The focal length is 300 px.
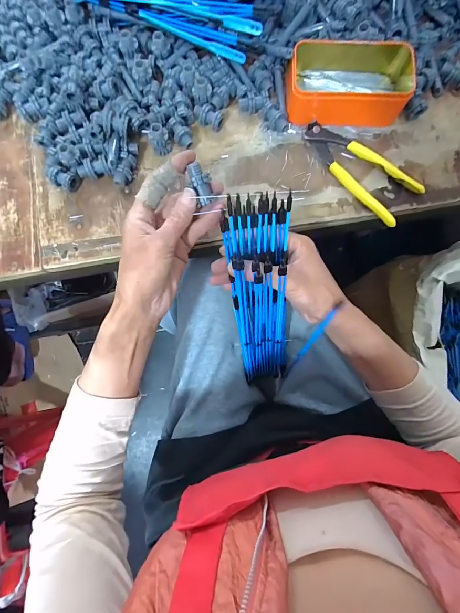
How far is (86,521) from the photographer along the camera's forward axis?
11.21 inches

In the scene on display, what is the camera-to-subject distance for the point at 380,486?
0.712 feet

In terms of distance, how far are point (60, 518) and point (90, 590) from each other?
8.1 cm

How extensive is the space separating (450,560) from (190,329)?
33.4 cm

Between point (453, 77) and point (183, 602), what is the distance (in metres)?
0.60

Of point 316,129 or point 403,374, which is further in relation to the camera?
point 316,129

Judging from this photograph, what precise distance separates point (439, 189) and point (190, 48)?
1.193 ft

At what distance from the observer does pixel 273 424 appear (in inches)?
17.79

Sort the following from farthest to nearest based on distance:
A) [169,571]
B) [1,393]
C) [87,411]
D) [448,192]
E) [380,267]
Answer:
[1,393] > [380,267] > [448,192] > [87,411] > [169,571]

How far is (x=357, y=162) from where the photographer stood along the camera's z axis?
1.250 ft

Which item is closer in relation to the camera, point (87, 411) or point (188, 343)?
point (87, 411)

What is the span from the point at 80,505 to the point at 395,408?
0.36 meters

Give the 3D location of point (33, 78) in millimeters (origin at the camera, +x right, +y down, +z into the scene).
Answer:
(-249, -289, 378)

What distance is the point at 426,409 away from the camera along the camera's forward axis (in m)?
0.33

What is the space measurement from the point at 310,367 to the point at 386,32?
456mm

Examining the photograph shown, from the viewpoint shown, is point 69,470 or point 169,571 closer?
point 169,571

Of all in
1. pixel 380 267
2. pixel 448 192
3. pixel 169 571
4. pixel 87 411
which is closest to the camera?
pixel 169 571

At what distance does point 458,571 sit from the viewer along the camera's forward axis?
158mm

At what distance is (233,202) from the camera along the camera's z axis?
288mm

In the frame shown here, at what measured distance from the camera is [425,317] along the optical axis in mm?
419

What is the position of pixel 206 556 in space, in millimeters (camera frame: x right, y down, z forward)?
(-16, 173, 206)

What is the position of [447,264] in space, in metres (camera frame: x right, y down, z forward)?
(0.301, -0.058, 0.412)

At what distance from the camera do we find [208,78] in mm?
379
